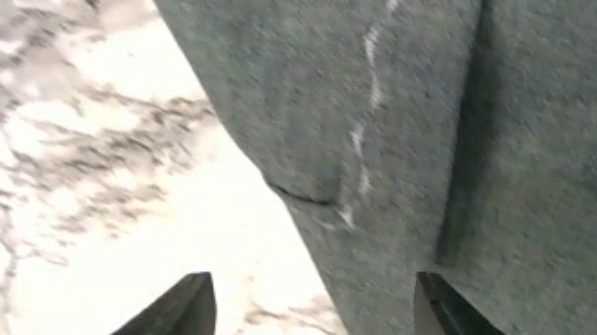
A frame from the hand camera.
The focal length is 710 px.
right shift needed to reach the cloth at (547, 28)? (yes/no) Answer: yes
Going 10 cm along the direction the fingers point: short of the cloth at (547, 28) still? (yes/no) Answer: no
